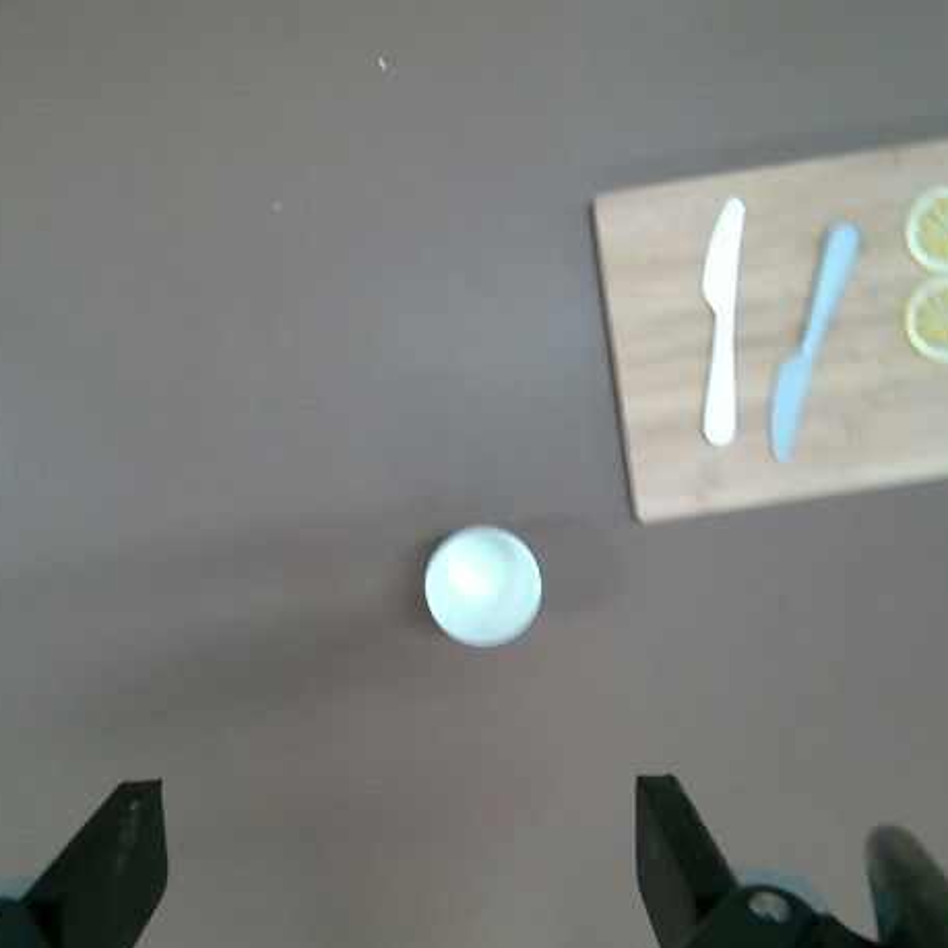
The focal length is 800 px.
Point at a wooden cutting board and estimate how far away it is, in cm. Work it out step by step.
Location: (841, 323)
Endpoints: (818, 160), (868, 489)
Size in pixels = √((868 - 818)² + (489 - 160)²) = 333 px
True size ≈ 24.0 cm
Depth = focal length · true size / size in pixels = 800 · 24.0 / 333 = 57.7 cm
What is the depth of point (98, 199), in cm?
58.2
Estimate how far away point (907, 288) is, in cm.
57.4
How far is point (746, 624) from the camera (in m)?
0.614
